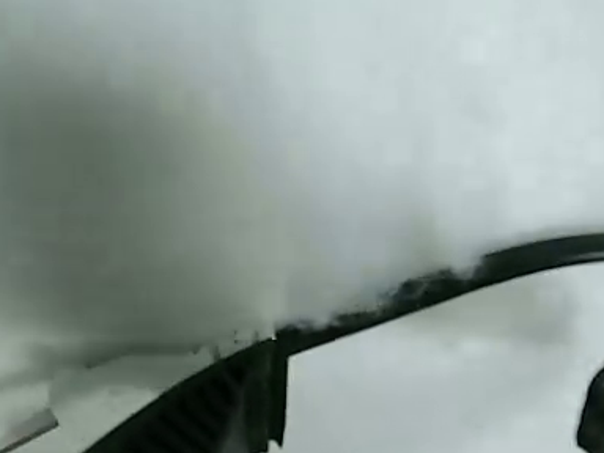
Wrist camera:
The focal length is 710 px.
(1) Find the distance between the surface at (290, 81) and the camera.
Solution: Its depth is about 8.9 centimetres.
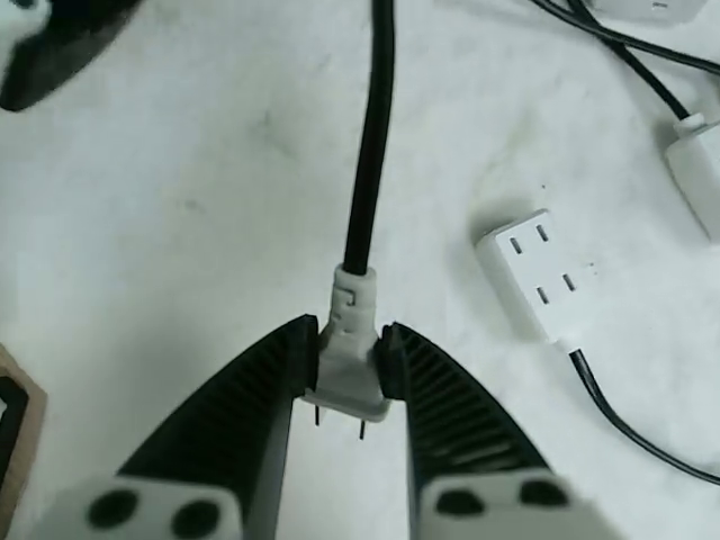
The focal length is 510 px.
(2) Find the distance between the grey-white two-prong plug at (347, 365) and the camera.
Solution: Its depth is about 12.8 centimetres.
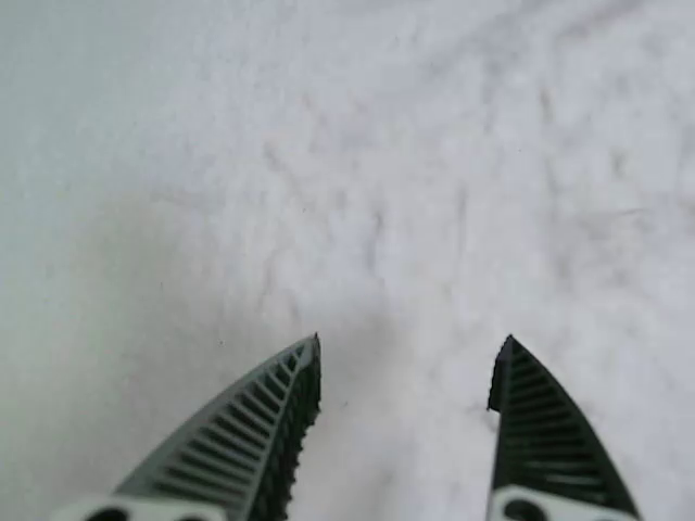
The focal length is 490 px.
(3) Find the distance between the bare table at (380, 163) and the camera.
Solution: Its depth is about 19.3 centimetres.
